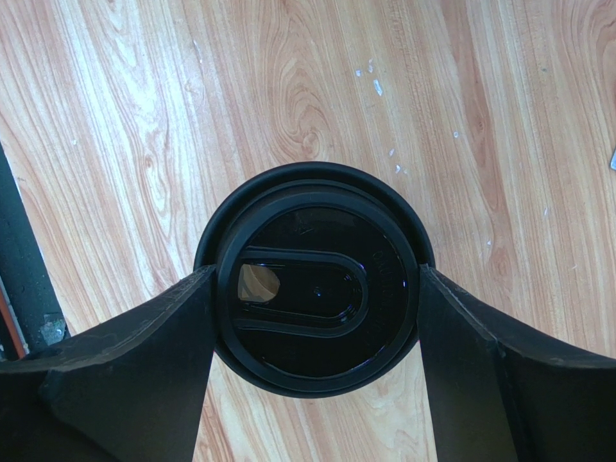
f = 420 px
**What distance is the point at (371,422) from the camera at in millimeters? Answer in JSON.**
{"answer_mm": 264}

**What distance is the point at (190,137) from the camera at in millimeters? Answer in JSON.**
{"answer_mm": 235}

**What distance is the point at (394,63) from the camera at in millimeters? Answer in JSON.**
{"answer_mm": 236}

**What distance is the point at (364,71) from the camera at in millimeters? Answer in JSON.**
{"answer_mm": 236}

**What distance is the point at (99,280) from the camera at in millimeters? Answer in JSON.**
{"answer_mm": 243}

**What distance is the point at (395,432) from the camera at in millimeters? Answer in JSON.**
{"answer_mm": 266}

